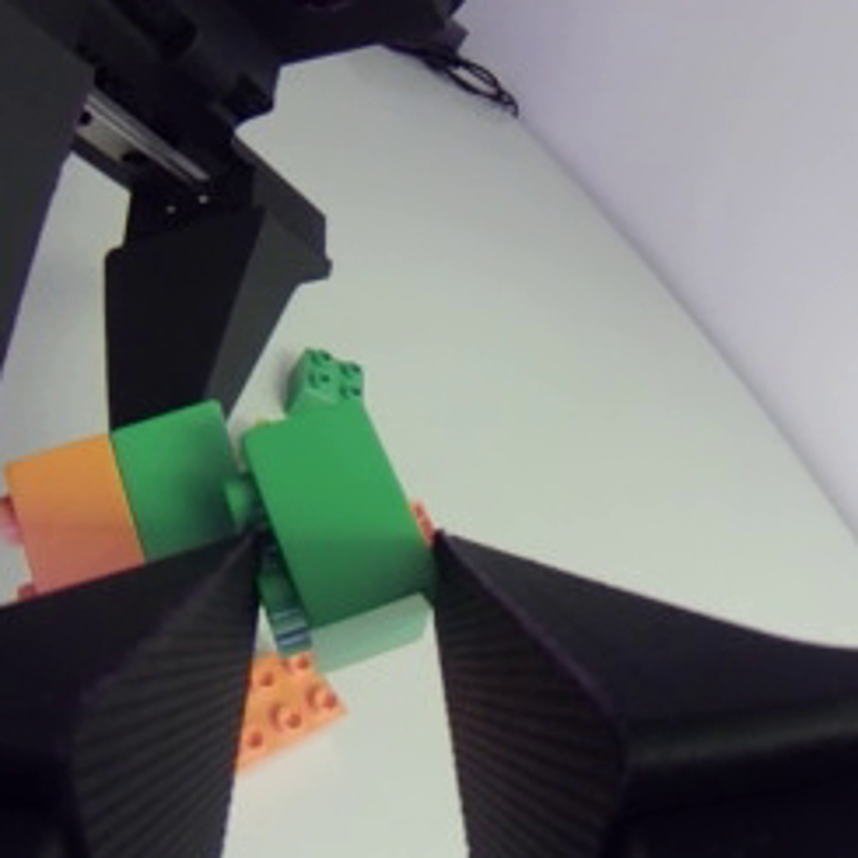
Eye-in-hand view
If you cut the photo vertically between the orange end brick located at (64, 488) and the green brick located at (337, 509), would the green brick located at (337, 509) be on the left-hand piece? no
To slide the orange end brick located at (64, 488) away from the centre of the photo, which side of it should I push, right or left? right
